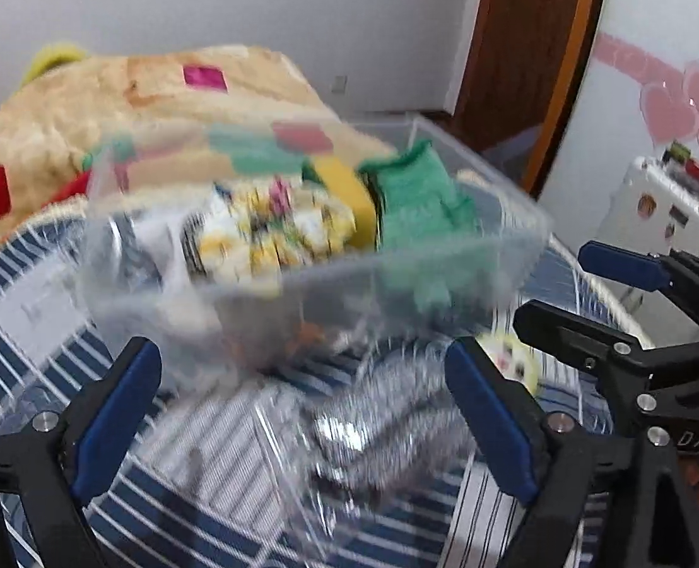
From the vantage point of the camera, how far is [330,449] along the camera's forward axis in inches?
5.94

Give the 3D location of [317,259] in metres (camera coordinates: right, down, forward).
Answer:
(-0.014, -0.011, 0.171)

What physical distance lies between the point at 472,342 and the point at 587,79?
135.7cm

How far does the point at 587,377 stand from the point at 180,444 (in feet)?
0.832

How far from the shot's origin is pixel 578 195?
1.183 meters

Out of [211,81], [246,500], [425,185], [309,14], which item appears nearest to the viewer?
[246,500]

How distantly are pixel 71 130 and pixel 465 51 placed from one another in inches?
86.66

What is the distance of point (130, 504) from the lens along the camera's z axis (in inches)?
5.12

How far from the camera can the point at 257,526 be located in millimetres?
140

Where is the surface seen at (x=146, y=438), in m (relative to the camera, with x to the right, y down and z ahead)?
(-0.092, 0.076, 0.155)

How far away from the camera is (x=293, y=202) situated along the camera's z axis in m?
0.189

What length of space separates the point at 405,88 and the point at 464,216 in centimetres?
206.9

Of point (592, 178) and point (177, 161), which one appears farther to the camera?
point (592, 178)

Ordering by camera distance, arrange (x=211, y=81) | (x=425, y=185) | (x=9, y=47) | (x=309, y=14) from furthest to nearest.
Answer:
(x=309, y=14) > (x=9, y=47) > (x=211, y=81) > (x=425, y=185)

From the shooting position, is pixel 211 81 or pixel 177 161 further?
pixel 211 81

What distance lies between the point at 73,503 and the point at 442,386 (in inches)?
6.52

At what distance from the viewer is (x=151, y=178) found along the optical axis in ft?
0.897

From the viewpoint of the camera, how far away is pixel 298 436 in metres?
0.175

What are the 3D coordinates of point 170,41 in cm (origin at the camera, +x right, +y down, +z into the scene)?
(-66.2, -90.6, 113.6)

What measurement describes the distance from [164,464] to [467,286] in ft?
0.611

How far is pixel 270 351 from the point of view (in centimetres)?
18.4

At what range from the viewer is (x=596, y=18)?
850 mm

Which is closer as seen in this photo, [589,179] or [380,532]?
[380,532]
